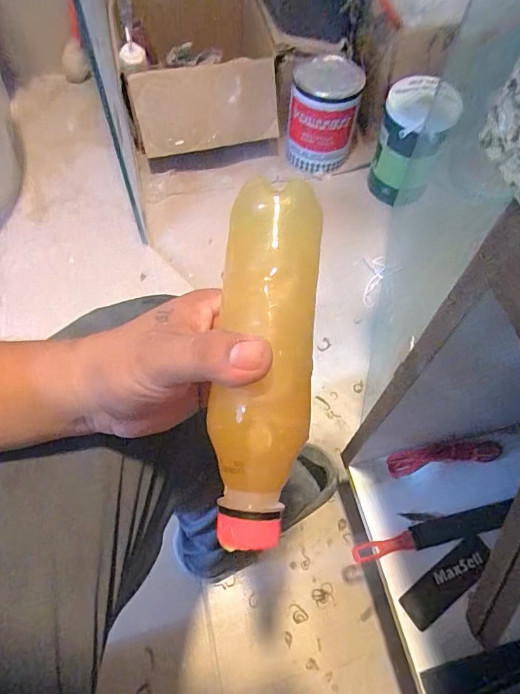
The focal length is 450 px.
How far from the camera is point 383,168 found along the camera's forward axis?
1.06 metres

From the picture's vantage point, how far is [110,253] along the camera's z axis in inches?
40.31

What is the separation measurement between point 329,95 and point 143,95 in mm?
426

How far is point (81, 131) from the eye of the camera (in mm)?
1212

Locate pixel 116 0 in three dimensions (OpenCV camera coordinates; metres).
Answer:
(-0.410, -0.984, 1.281)

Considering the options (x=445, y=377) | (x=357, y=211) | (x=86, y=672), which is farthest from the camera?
(x=357, y=211)

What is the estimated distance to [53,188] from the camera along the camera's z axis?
108.3 cm

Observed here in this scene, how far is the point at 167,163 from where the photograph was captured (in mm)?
1157

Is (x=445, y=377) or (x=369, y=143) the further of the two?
(x=369, y=143)

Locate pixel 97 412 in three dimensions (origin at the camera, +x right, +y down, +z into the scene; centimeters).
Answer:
(-8.8, 3.6, 24.4)

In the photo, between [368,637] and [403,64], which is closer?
[368,637]

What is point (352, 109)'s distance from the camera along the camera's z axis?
104.0 centimetres

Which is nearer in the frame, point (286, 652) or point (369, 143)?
point (286, 652)

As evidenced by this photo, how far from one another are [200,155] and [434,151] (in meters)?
0.55

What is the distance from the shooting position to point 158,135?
1082 mm

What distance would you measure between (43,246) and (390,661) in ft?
3.39

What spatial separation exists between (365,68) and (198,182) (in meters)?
0.48

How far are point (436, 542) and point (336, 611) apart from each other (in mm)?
213

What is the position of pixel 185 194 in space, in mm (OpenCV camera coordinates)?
(-181, -372, 1097)

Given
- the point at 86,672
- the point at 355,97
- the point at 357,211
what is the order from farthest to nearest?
the point at 357,211
the point at 355,97
the point at 86,672

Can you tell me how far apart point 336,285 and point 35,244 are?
2.269 ft

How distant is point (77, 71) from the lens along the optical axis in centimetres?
132.7

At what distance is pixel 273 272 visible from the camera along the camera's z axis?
213 mm
